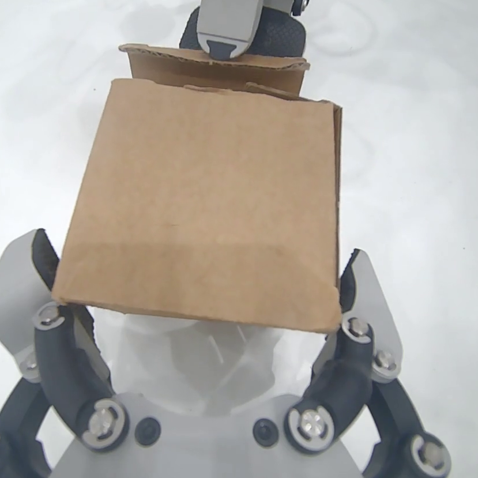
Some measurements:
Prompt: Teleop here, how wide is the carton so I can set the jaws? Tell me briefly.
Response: Maybe 81 mm.

